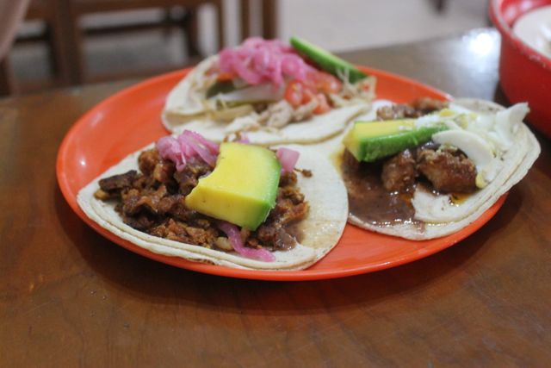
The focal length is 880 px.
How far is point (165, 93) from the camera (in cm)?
57.0
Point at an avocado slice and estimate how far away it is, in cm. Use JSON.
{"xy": [386, 138], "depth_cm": 46.8}
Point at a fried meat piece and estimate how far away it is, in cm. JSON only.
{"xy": [448, 170], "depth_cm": 45.3}
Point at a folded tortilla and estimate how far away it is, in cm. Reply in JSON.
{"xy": [292, 258], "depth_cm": 41.6}
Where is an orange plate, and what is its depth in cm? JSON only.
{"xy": [146, 127], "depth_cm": 53.9}
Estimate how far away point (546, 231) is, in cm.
44.6
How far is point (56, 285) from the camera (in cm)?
41.0
